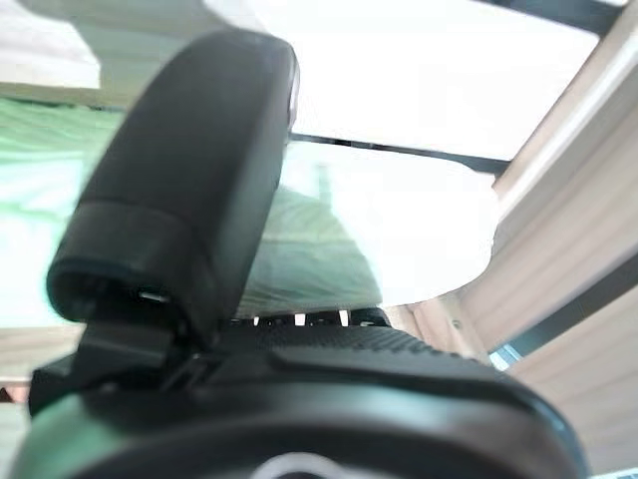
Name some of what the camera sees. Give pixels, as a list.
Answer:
- leaves (329,250)

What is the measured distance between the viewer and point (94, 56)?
0.108 meters

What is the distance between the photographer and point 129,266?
0.163 feet

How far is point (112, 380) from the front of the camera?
0.049 meters

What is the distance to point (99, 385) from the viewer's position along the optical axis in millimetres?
49
